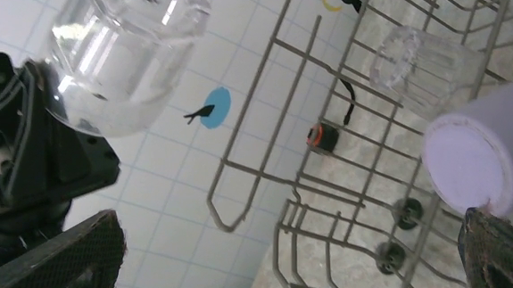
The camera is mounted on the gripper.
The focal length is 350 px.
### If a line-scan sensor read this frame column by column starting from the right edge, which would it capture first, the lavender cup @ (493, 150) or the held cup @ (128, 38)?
the lavender cup

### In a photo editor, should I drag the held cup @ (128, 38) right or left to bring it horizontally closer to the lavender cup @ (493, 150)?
right

